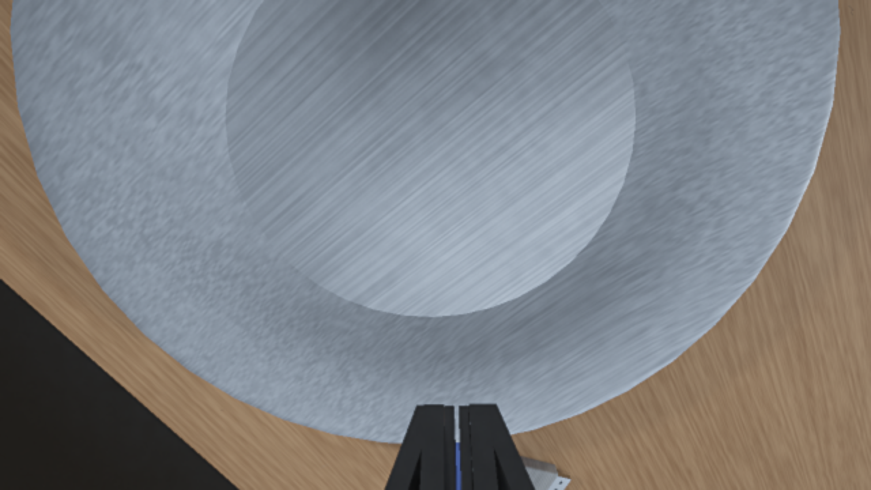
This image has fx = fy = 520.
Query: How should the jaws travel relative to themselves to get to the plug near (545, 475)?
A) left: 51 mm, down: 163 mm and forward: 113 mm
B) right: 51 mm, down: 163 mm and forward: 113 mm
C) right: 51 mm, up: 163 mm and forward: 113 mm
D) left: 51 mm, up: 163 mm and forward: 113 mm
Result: B)
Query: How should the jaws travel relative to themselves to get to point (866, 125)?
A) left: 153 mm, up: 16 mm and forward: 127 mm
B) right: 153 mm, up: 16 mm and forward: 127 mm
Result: B)
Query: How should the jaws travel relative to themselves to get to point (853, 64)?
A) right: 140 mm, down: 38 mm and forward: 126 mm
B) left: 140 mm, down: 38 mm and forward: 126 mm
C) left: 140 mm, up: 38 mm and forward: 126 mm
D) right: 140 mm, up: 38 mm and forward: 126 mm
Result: D)
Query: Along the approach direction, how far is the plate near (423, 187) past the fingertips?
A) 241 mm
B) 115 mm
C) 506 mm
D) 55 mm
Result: B)
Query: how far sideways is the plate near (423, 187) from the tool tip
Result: Left: 9 mm.
